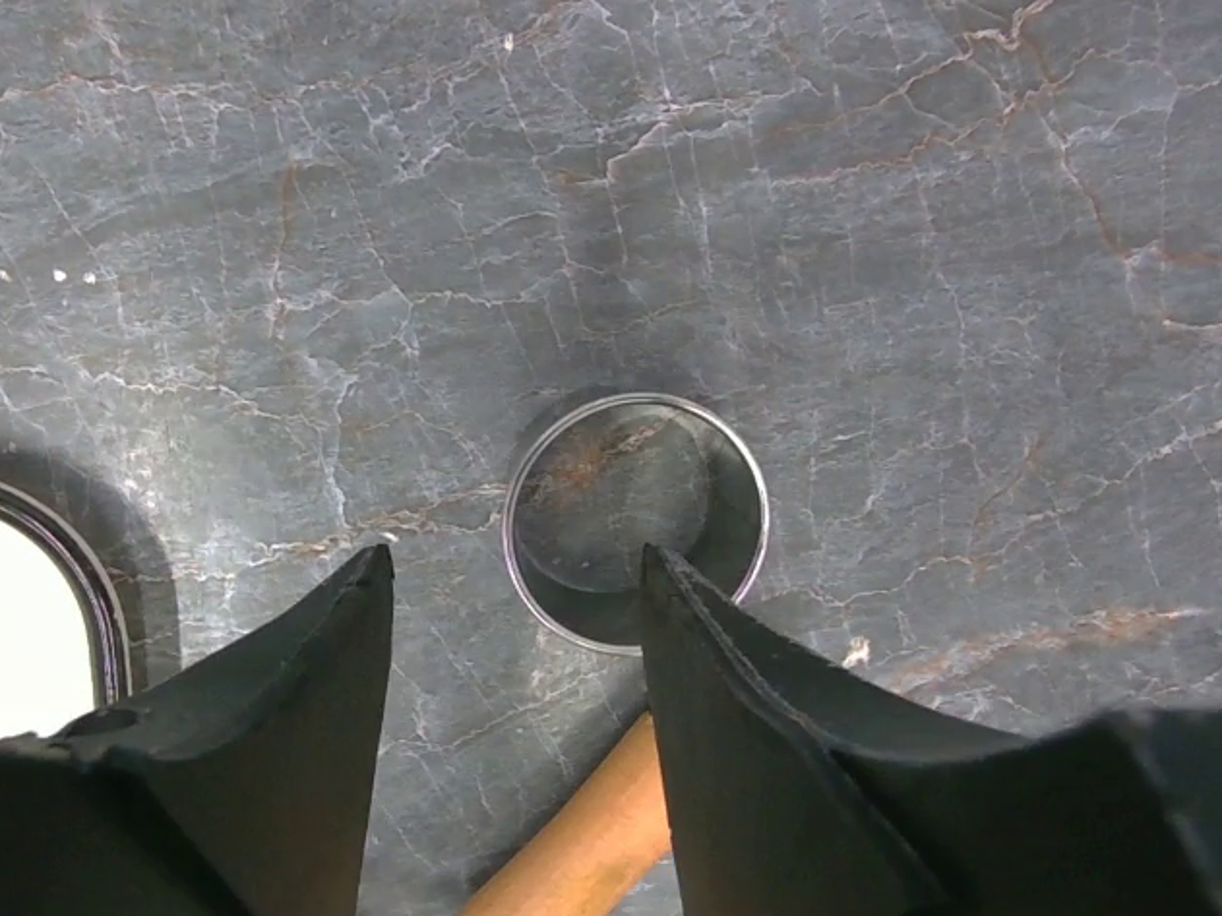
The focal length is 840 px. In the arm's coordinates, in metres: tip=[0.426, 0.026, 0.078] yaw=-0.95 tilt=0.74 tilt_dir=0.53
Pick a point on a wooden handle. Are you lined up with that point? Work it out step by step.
Wooden handle: at (566, 880)
Where the gripper would land if it went straight down: (499, 494)
Error right in the picture ~ 0.015 m
Error up in the picture ~ -0.096 m
Picture right, in the arm's axes = (cos(yaw), sin(yaw)) = (cos(-0.95), sin(-0.95)) = (0.582, -0.813)
Picture up, in the arm's axes = (-sin(yaw), cos(yaw)) = (0.813, 0.582)
Move = error right * picture right + error up * picture up = 0.015 * (0.582, -0.813) + (-0.096) * (0.813, 0.582) = (-0.069, -0.068) m
Target = tip + move = (0.426, 0.026) + (-0.069, -0.068) = (0.357, -0.042) m
Length of the move = sqrt((-0.069)**2 + (-0.068)**2) = 0.097 m
Lined up (within 0.02 m)? 0.097 >= 0.02, so no
